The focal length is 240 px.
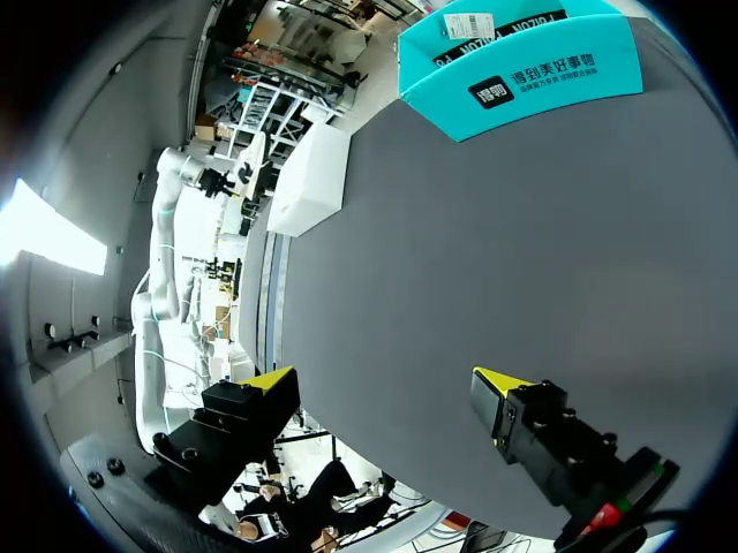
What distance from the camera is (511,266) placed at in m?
0.306

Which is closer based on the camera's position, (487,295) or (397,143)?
(487,295)

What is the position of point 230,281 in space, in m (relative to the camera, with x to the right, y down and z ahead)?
(-2.689, -0.034, 3.577)

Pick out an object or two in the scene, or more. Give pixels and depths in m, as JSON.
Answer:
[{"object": "table", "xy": [461, 255], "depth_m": 0.372}]

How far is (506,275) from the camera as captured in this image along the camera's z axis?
310mm

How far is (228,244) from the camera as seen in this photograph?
3550mm

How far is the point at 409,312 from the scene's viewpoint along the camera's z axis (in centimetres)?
44.6

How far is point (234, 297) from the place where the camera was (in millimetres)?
3468

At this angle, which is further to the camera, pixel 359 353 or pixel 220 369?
pixel 220 369

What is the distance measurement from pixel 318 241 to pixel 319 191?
195 millimetres

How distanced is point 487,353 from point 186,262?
190.7 centimetres

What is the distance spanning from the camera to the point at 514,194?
306 mm

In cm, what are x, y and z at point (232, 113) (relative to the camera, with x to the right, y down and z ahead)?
(-236.6, -263.4, 247.6)

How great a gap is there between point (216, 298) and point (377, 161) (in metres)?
4.402

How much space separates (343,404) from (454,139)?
67.2 centimetres

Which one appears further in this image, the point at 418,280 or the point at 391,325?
the point at 391,325

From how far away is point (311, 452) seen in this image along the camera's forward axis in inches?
96.71

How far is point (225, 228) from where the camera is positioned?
3669mm
